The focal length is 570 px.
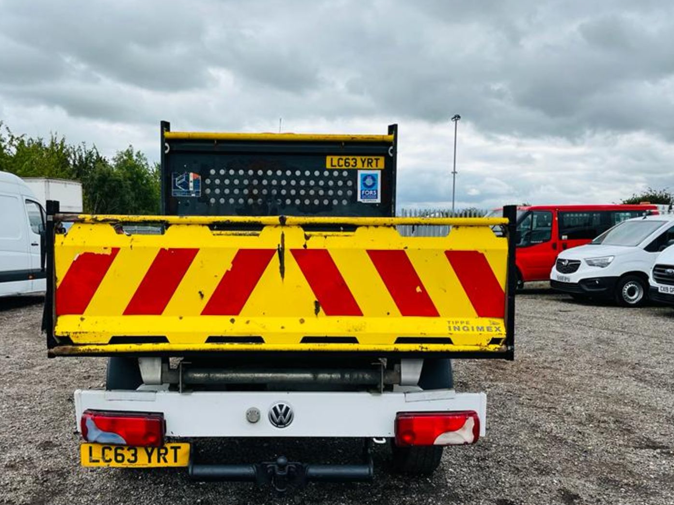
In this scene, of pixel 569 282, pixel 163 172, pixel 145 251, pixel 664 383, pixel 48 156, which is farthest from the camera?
pixel 48 156

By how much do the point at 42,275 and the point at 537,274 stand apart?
422 inches

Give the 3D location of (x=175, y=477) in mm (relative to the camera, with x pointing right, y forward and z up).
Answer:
(-1014, 3475, -1414)

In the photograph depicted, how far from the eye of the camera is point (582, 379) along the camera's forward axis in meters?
6.19

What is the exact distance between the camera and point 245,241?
2574mm

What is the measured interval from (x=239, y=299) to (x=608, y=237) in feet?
39.6

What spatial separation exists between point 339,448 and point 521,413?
1.85m

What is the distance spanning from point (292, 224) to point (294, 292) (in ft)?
1.01

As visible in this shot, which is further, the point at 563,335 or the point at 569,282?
the point at 569,282

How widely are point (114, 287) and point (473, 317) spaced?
65.5 inches

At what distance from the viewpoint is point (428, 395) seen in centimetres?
284

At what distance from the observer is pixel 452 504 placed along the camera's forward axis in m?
3.28

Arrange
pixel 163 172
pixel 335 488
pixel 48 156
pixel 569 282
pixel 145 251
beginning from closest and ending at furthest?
pixel 145 251 < pixel 335 488 < pixel 163 172 < pixel 569 282 < pixel 48 156

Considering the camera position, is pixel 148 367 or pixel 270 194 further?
pixel 270 194

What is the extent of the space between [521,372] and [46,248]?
5.26 meters

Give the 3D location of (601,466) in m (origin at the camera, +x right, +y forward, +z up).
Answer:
(1.74, 3.94, -1.43)

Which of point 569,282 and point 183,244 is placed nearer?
point 183,244

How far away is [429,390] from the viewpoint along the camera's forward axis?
9.79 feet

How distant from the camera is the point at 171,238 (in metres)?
2.56

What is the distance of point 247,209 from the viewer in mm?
4363

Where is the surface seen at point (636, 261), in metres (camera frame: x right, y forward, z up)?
(5.84, 11.82, -0.18)

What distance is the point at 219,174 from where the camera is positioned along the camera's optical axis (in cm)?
431

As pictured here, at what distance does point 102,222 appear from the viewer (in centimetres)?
253
